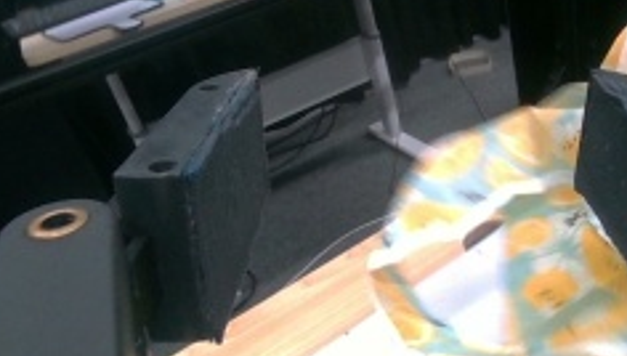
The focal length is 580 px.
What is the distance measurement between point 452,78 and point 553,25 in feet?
2.614

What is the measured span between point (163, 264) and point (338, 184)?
1.760m

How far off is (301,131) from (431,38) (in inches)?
26.18

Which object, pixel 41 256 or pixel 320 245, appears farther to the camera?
pixel 320 245

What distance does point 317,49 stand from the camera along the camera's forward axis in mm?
1804

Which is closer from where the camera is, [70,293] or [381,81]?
[70,293]

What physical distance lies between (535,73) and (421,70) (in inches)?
34.63

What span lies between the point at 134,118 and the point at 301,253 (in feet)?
1.848

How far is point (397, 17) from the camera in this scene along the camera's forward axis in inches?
85.61

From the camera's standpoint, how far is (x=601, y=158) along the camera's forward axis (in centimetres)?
10.5

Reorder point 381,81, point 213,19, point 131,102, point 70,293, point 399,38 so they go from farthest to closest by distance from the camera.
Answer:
point 399,38 → point 381,81 → point 131,102 → point 213,19 → point 70,293

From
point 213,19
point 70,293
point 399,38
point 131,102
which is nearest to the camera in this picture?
point 70,293

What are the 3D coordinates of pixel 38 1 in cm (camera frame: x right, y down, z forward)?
(-68.2, -44.5, 152.9)

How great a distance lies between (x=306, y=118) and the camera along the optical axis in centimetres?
224.6

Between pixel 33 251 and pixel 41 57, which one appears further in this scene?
pixel 41 57

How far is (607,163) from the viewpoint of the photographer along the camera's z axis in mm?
102

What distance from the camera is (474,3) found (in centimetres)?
233.5

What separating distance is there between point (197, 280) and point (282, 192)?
1.802 m

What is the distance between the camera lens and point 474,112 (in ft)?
6.463

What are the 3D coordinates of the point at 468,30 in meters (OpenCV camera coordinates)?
(0.663, -0.630, 2.376)

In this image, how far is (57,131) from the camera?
5.206ft

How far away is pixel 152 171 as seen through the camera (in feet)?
0.272

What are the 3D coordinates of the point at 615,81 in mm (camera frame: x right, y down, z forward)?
(59, -19, 106)
